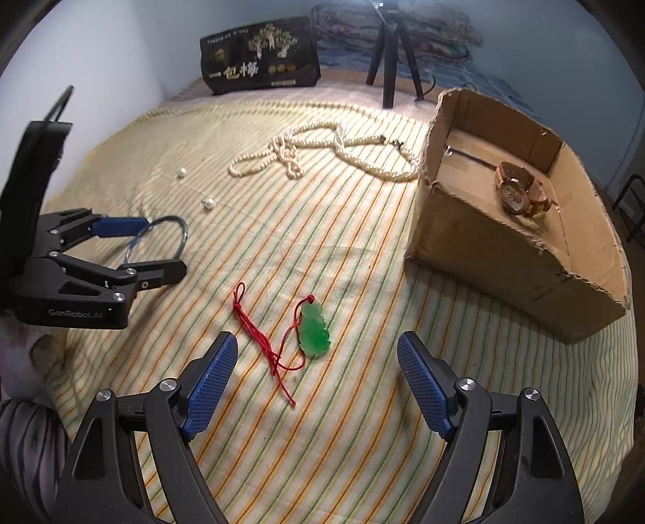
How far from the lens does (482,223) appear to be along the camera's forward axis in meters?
0.090

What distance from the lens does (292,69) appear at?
13.48 inches

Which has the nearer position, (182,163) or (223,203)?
(223,203)

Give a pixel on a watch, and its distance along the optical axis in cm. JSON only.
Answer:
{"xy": [520, 196], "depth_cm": 14.9}

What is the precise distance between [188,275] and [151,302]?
36mm

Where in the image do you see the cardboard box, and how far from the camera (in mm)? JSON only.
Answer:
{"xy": [463, 241], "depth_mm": 107}

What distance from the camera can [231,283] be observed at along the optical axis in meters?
0.154

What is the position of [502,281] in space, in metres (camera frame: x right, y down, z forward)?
(0.101, 0.007, 0.108)

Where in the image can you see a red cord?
[260, 336]

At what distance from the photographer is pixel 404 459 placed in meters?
0.091

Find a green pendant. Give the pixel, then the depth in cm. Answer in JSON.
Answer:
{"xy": [315, 330], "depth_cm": 13.1}

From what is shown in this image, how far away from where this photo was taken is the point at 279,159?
0.224 meters

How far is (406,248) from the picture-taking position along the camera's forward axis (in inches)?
6.18

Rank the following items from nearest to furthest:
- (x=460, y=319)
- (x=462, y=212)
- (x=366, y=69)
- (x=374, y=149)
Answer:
1. (x=462, y=212)
2. (x=460, y=319)
3. (x=374, y=149)
4. (x=366, y=69)

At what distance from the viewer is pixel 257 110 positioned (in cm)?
29.9

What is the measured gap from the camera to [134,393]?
0.113m

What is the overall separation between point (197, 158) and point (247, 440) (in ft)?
0.919

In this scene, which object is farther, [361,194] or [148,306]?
[361,194]

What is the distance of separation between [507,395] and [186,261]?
20.2 centimetres

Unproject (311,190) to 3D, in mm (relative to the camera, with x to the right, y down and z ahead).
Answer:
(-5, -62, 193)

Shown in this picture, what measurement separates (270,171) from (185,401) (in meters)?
0.198
